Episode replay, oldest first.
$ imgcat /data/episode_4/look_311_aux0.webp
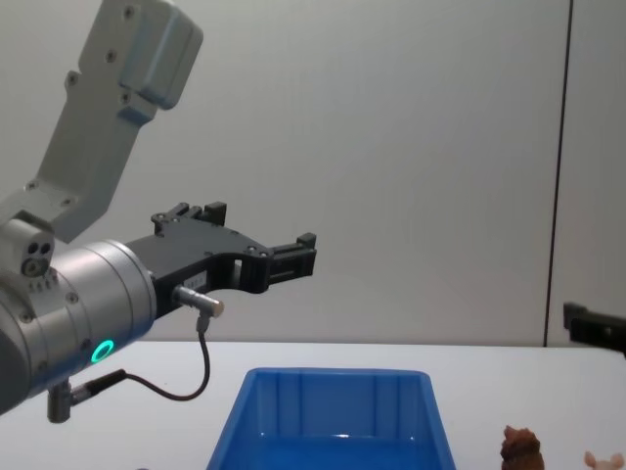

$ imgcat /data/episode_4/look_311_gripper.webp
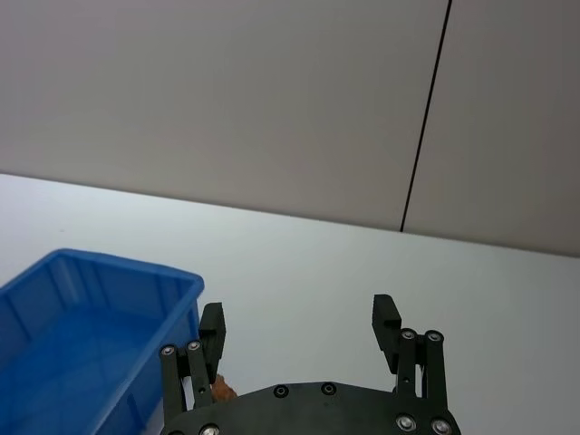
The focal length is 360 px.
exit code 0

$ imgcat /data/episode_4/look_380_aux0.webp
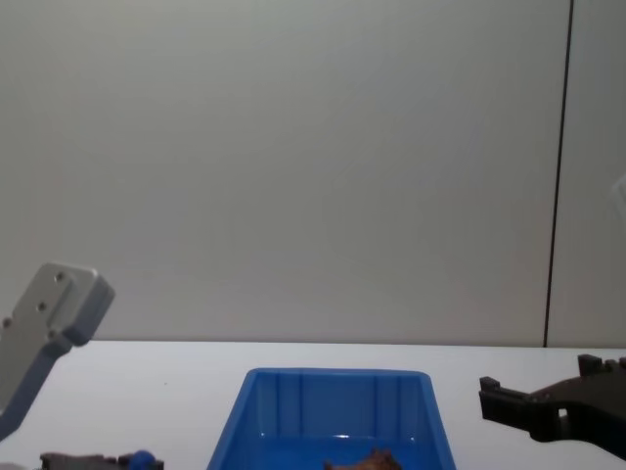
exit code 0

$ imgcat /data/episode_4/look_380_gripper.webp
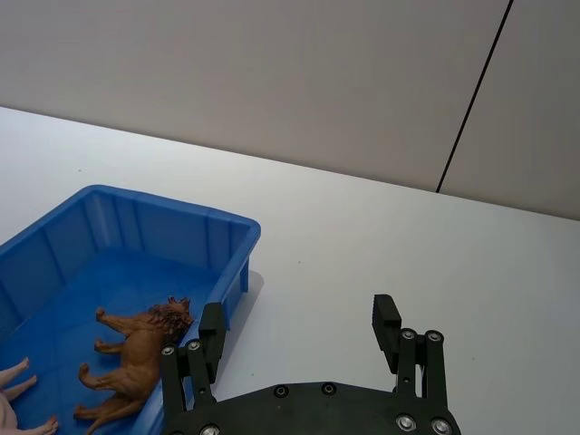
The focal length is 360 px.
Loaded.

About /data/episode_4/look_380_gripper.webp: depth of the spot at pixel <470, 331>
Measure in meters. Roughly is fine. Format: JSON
{"answer_m": 0.34}
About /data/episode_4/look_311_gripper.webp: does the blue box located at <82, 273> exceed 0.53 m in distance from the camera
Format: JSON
{"answer": false}
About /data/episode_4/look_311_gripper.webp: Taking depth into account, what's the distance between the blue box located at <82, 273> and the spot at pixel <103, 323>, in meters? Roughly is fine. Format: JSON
{"answer_m": 0.06}
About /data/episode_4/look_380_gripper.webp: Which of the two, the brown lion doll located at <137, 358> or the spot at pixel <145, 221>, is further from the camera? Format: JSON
{"answer": "spot at pixel <145, 221>"}
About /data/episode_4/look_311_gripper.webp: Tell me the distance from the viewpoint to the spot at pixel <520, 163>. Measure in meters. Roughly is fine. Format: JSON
{"answer_m": 0.48}
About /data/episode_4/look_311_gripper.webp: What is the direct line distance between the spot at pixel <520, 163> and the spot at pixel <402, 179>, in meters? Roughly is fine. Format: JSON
{"answer_m": 0.15}
